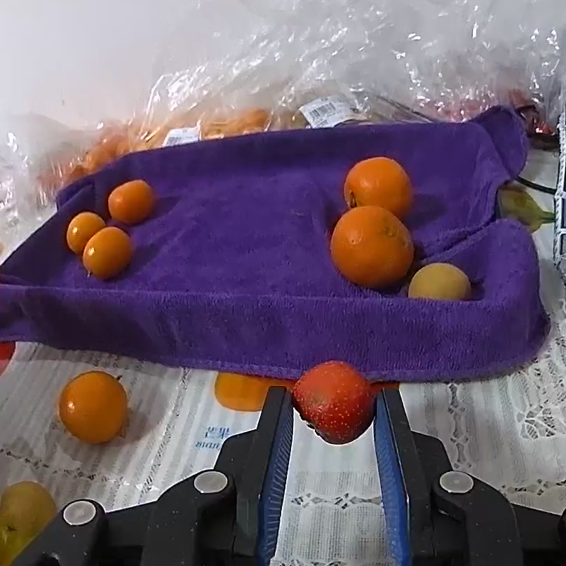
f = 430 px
[request] For my lab report, what is the width of the small red fruit located at <334, 400> in m?
[reply] approximately 0.023 m
[request] The small yellow fruit located at <439, 279> from the purple towel located at <205, 264>, distance in m?
[reply] approximately 0.147 m
[request] Tell me the distance from the viewpoint to the purple towel located at <205, 264>. Report lengths in m.
[reply] approximately 0.260 m
